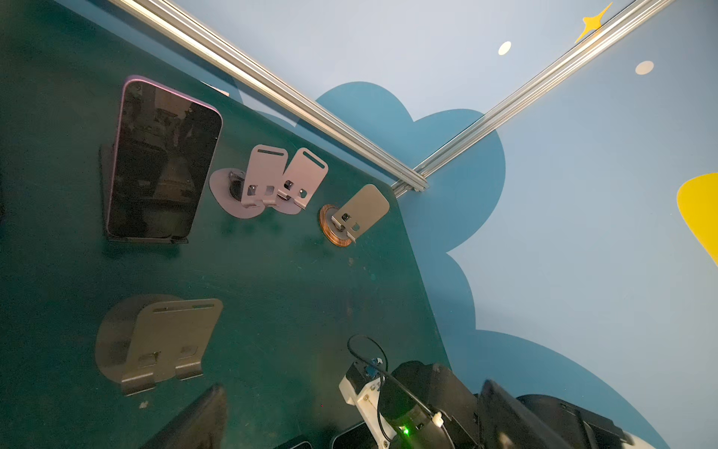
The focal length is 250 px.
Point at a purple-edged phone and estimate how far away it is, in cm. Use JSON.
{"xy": [155, 164], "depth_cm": 22.1}
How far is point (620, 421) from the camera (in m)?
0.468
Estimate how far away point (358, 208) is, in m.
0.463
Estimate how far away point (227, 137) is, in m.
0.416
